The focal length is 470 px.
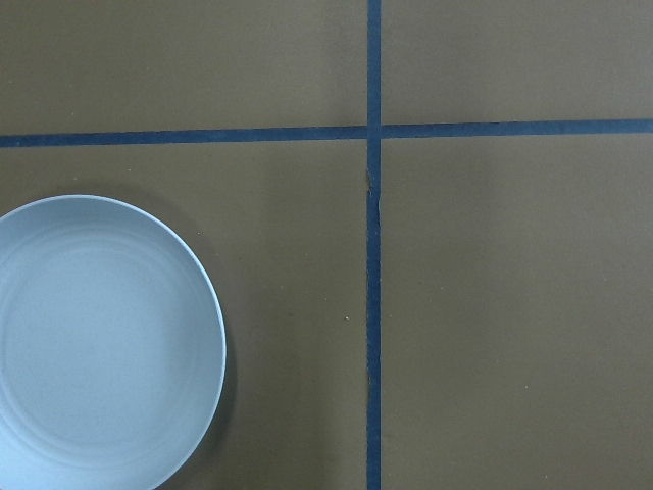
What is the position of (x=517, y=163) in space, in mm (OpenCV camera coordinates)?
(141, -59, 350)

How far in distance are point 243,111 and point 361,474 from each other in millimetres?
289

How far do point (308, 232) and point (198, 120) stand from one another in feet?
0.408

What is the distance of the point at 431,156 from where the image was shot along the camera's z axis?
0.355 metres

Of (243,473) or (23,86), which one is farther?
(23,86)

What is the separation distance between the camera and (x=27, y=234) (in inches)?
14.23

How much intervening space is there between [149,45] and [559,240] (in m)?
0.351

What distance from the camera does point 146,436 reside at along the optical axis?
358 mm

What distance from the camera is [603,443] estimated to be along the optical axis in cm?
33.6

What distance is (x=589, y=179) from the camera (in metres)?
0.345

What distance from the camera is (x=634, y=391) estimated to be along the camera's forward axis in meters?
0.336

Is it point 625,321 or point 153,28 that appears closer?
point 625,321

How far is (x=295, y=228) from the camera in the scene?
0.361 metres

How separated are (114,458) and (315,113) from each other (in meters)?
0.305

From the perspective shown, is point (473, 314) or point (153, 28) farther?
point (153, 28)

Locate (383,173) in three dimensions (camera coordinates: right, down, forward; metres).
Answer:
(0.042, -0.053, 0.358)

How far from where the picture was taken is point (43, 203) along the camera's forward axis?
351mm

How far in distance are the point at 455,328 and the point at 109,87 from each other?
0.330 m

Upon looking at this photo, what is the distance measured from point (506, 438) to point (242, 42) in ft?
1.181

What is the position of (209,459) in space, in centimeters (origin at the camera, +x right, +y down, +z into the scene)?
(-9.0, 16.5, 35.9)

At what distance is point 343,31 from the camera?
0.365 meters
